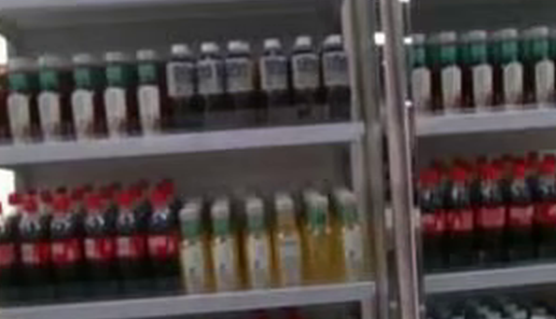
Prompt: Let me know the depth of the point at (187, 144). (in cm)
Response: About 135.4 cm.

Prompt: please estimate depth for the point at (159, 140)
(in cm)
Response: Maybe 135.0 cm.

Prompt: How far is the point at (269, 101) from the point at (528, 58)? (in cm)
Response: It's about 61.3 cm.

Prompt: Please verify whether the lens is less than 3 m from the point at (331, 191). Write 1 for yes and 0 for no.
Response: 1

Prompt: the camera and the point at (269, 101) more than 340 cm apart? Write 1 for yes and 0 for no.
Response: 0

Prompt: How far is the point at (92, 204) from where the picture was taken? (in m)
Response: The point at (92, 204) sits about 1.398 m away.

